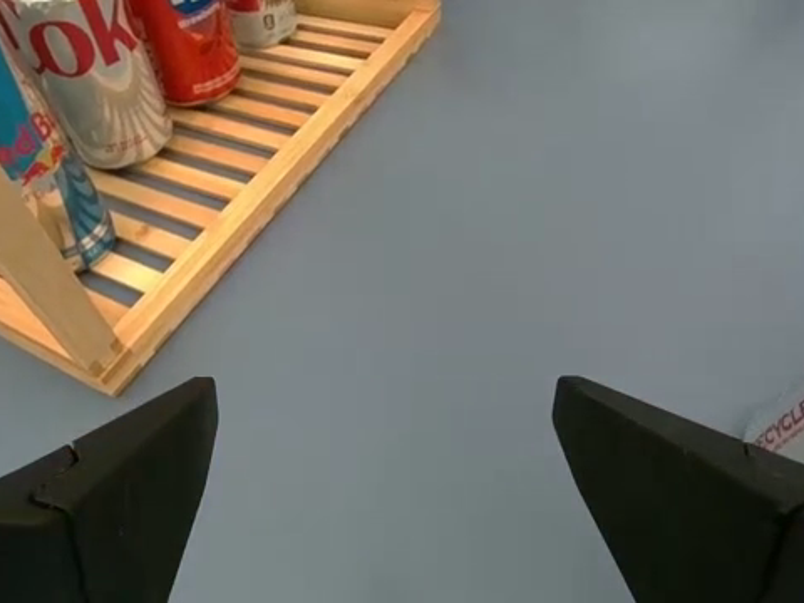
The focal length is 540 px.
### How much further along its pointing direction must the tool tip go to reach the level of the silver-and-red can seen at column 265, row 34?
0.374 m along the approach axis.

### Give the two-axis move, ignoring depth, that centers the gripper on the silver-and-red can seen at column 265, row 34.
Move the gripper 0.066 m left and 0.112 m up.

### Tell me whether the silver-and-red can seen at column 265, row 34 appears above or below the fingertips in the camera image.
The silver-and-red can seen at column 265, row 34 appears above the fingertips in the camera image.

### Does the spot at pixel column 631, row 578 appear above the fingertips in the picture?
No.

